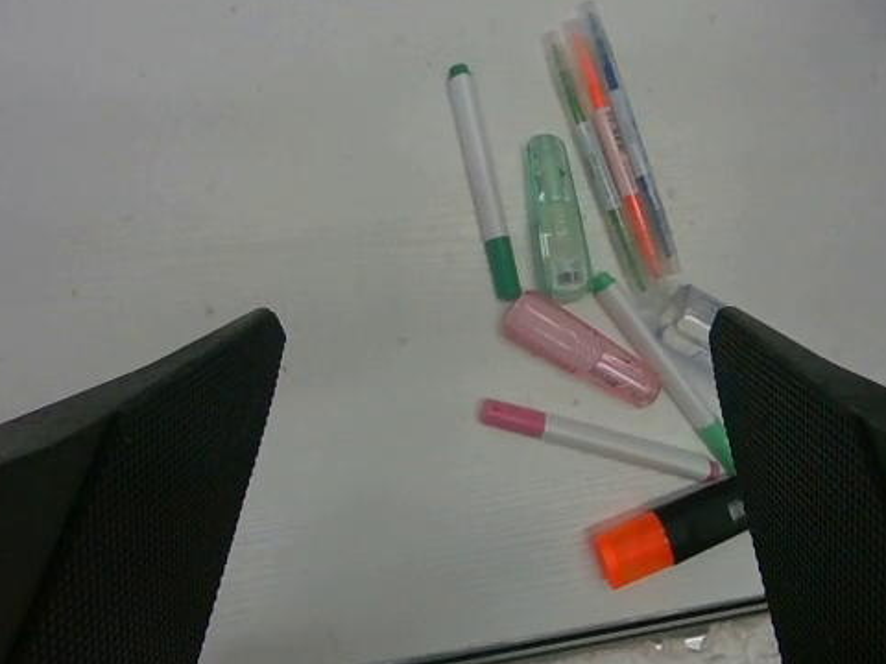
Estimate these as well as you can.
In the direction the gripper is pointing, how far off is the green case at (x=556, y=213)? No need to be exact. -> 17 centimeters.
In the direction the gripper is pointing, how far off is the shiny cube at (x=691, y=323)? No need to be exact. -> 12 centimeters.
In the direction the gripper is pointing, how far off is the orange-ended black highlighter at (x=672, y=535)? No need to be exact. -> 4 centimeters.
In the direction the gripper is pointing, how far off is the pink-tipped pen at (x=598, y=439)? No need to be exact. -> 8 centimeters.
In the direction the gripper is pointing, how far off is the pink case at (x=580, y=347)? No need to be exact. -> 12 centimeters.
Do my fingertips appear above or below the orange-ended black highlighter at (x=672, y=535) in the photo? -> In the photo, the fingertips are above the orange-ended black highlighter at (x=672, y=535).
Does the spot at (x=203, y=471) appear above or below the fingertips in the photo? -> The spot at (x=203, y=471) appears below the fingertips in the photo.
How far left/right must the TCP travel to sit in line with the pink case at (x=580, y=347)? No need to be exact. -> It's 4 centimeters to the right.
